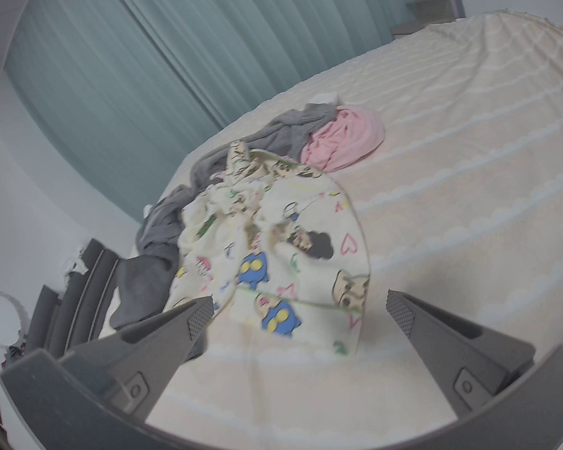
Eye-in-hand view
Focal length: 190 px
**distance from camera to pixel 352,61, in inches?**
24.8 inches from the camera.

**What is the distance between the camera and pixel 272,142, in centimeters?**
Around 32.7 centimeters.

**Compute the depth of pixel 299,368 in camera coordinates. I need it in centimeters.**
15.4 centimeters from the camera.

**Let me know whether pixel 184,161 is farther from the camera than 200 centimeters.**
nope

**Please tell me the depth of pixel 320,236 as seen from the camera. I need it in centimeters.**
That's 21.5 centimeters.

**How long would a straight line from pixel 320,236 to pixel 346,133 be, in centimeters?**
I get 16.4 centimeters.

